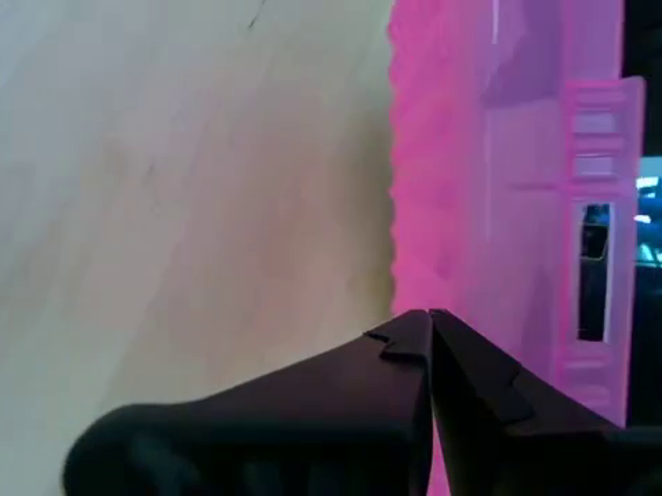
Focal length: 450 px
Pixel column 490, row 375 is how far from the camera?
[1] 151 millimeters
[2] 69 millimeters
2
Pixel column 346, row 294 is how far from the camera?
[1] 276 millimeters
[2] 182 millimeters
1
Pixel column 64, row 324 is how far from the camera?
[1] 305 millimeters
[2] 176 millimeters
2
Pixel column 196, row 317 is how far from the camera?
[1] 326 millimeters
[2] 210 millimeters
2
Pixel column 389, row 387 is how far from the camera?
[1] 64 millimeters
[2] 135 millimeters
1
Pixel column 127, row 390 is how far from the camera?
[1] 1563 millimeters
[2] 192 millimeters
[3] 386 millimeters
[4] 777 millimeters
2
